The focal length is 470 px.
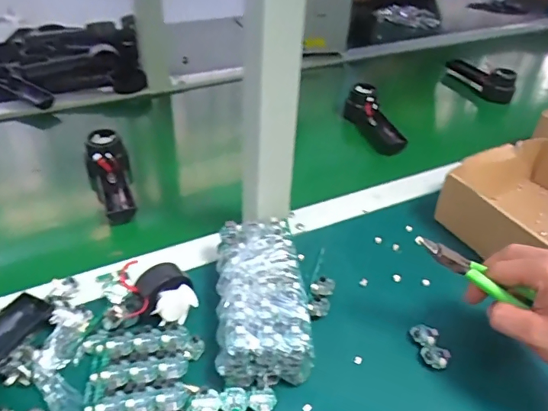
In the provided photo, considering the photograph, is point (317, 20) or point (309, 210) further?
point (317, 20)

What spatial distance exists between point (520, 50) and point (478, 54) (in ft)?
0.561

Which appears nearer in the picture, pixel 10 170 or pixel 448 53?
pixel 448 53

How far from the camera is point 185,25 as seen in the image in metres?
0.856

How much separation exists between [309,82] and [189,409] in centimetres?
77.3

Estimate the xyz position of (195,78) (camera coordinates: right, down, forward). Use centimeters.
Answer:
(-14.7, -23.6, 87.5)

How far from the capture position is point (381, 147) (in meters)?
0.731

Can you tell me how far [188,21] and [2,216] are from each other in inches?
74.36

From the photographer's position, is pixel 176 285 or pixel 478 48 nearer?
pixel 176 285

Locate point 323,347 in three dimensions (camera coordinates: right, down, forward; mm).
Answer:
(46, 133, 441)

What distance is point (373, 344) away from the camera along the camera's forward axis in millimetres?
448

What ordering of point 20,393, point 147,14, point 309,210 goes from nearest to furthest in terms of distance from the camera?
point 20,393, point 309,210, point 147,14

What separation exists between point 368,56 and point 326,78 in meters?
0.162

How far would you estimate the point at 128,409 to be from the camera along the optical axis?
14.51 inches

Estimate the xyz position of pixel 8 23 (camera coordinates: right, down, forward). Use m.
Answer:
(-0.956, -0.656, 1.698)

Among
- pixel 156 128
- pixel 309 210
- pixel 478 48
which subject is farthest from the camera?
pixel 478 48

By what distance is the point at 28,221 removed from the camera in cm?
228.7

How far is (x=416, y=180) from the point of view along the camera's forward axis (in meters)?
0.664

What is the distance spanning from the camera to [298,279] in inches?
17.68

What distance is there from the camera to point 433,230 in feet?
1.899

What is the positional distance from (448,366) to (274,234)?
0.207 m

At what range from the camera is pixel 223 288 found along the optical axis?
17.83 inches

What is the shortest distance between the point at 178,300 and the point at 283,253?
11.1 cm
